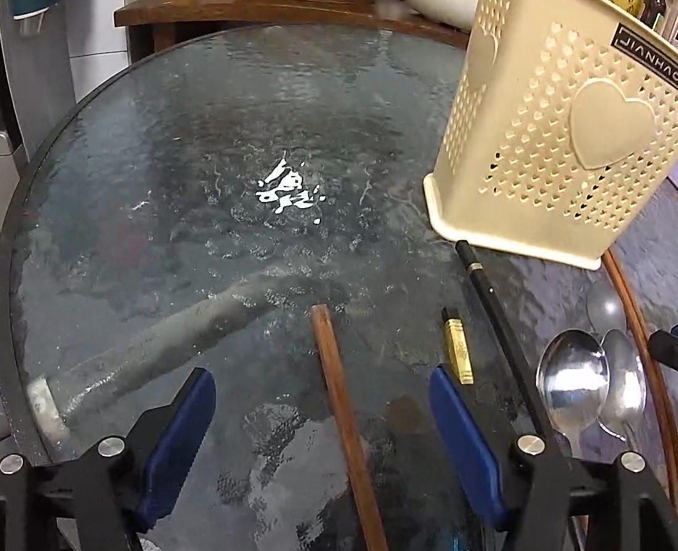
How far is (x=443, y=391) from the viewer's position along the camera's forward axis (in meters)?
0.100

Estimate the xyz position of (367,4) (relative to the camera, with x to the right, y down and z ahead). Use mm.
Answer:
(70, -606, 688)

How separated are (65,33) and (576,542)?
3.574 feet

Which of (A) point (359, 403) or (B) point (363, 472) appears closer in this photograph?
(B) point (363, 472)

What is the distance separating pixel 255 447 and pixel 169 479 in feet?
0.198

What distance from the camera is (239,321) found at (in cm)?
15.9

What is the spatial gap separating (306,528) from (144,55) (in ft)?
3.148

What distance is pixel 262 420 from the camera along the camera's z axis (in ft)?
0.436

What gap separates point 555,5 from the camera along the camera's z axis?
0.103 meters

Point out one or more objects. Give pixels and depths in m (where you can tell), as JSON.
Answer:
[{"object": "single brown chopstick", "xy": [343, 411], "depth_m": 0.138}, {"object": "round glass table", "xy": [213, 152]}]

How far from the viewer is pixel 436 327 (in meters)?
0.174

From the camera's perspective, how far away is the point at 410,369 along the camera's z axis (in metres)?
0.157

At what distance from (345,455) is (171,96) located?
12.17 inches

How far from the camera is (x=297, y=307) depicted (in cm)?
16.8

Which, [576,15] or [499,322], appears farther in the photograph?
[499,322]

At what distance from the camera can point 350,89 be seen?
1.104ft

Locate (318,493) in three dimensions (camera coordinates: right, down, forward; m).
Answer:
(-0.007, 0.077, 0.119)

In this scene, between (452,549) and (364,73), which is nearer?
(452,549)
